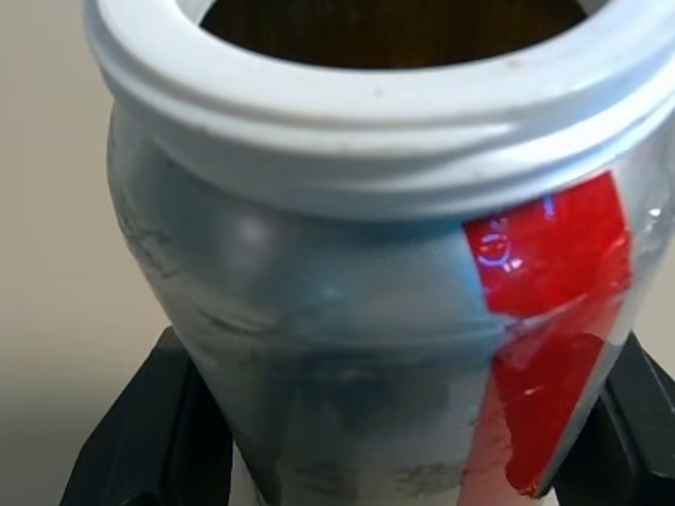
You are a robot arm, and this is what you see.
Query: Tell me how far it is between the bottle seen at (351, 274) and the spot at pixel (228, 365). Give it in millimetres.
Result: 19 mm
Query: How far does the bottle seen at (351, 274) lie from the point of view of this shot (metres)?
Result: 0.056 m
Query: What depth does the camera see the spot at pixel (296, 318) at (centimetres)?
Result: 5.8 cm
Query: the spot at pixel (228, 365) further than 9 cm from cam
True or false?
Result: false
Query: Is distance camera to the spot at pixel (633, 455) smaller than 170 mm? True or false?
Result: true
